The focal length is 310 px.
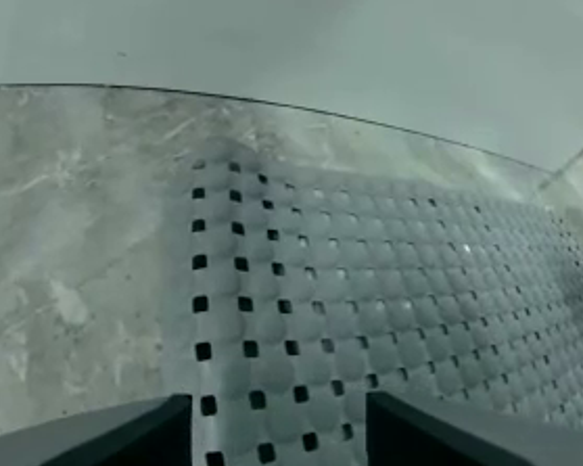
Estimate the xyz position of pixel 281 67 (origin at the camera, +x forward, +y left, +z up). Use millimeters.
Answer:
(310, 10, 173)

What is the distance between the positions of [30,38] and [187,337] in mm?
295

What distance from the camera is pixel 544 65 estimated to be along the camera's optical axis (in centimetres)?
35.3

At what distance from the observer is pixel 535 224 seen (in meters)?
0.430

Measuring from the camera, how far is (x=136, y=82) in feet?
0.923

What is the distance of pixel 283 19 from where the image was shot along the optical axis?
266mm

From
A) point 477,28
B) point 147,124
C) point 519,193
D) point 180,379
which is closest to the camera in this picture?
point 180,379

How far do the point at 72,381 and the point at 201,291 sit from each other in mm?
94

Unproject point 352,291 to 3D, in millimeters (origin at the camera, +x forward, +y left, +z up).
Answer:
(236, -46, -45)

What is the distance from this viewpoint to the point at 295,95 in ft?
1.121

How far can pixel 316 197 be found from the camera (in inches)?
11.06

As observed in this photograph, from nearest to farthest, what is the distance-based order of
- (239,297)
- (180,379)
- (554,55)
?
(180,379) < (239,297) < (554,55)

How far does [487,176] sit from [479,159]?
39 millimetres

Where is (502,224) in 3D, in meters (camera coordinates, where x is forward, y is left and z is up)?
(0.382, -0.284, 0.013)

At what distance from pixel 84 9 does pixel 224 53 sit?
134mm

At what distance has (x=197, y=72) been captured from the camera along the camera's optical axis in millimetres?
291

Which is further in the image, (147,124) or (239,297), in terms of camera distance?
(147,124)

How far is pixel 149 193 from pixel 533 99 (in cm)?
55.1

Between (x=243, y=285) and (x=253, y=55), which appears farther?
(x=253, y=55)

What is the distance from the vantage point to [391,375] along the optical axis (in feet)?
0.683

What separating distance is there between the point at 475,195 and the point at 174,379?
41.5 centimetres

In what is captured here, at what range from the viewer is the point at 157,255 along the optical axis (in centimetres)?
20.2

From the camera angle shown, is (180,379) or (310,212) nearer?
(180,379)
